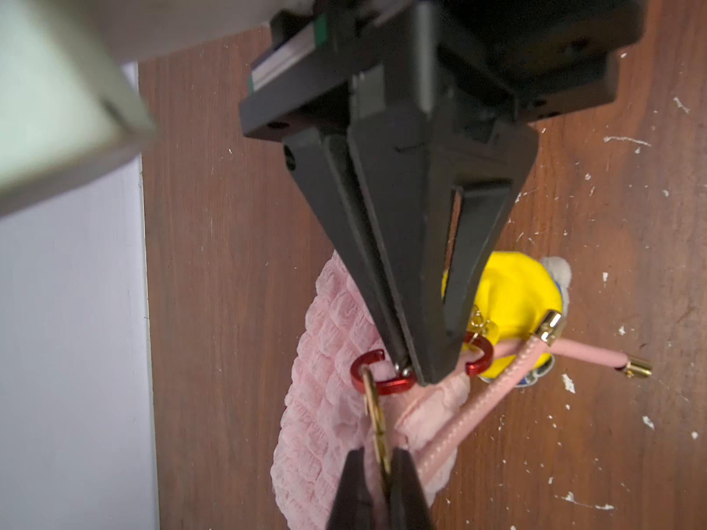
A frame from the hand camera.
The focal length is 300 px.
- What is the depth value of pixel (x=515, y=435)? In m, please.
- I'd estimate 0.210 m.
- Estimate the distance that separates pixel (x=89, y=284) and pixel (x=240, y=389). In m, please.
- Close to 0.285 m.
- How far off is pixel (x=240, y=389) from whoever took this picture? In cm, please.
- Maybe 37.2 cm.
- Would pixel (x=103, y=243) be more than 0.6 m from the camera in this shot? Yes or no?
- No.
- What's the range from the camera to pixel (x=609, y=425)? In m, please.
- Around 0.181 m.
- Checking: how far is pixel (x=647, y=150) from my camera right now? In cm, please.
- Pixel (x=647, y=150) sits about 16.9 cm away.
